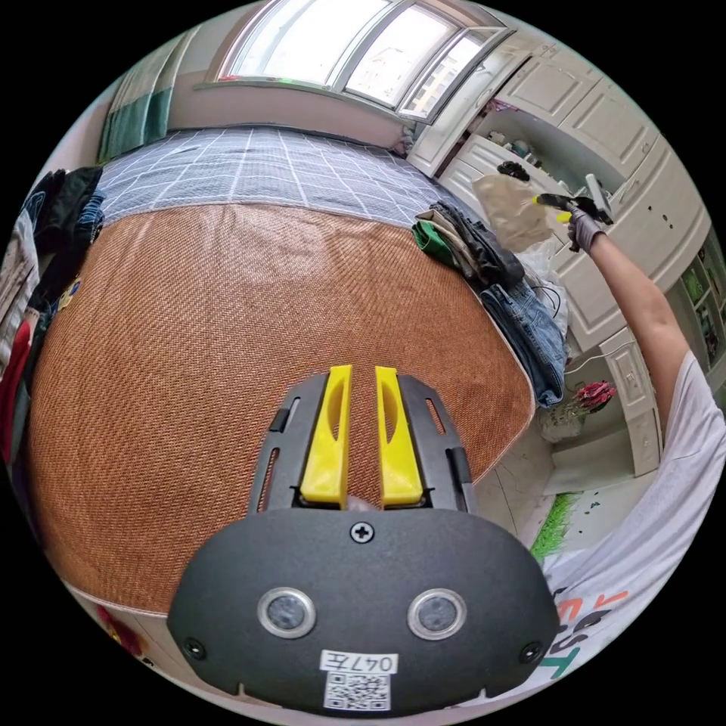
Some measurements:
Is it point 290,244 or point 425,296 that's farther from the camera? point 425,296
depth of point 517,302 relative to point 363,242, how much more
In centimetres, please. ~19.4 centimetres
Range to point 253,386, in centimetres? ~47.4 centimetres
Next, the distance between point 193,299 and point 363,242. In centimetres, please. ~82.3 centimetres
